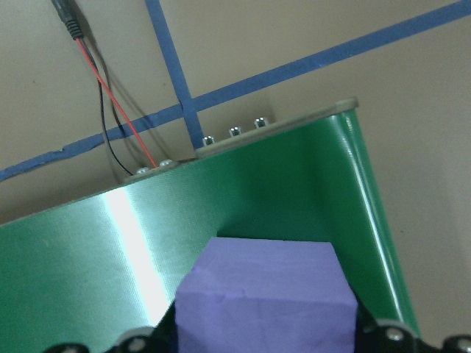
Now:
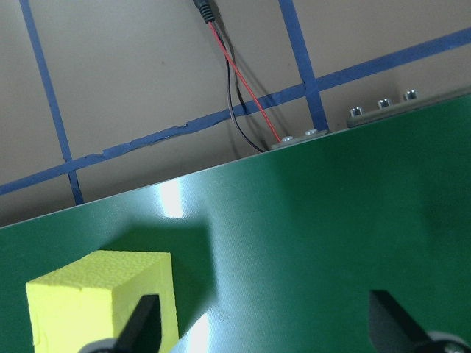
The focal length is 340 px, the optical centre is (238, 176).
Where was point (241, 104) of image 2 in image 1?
[118, 126]
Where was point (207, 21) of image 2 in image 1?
[74, 38]
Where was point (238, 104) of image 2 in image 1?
[114, 126]
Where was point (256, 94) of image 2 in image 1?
[132, 116]
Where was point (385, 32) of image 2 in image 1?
[257, 50]
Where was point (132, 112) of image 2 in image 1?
[4, 136]
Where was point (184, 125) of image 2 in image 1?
[60, 149]
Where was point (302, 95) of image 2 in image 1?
[179, 116]
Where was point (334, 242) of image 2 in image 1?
hidden
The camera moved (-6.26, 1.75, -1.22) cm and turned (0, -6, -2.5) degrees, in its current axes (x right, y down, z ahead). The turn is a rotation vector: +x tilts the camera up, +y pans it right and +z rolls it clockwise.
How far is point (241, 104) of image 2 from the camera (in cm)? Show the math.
Match in image 1: (118, 126)
Lens distortion: small
Corrected for the turn = (118, 126) rotated by (0, 6, 2.5) degrees = (159, 123)
Shift in x = 159 − 241 = -82 px
Pixels from centre = 159 − 238 = -79 px
Depth = (focal length × move right − pixels from centre × move ahead) / shift = (340 × (-6.26) − (-79) × (-1.22)) / (-82) = (-2128.4 − 96.38) / (-82) = -2224.78 / (-82) = 27.1 cm
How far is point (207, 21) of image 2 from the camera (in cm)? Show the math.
Match in image 1: (74, 38)
Lens distortion: small
Corrected for the turn = (74, 38) rotated by (0, 6, 2.5) degrees = (122, 38)
Shift in x = 122 − 207 = -85 px
Pixels from centre = 122 − 238 = -116 px
Depth = (focal length × move right − pixels from centre × move ahead) / shift = (340 × (-6.26) − (-116) × (-1.22)) / (-85) = (-2128.4 − 141.52) / (-85) = -2269.92 / (-85) = 26.7 cm
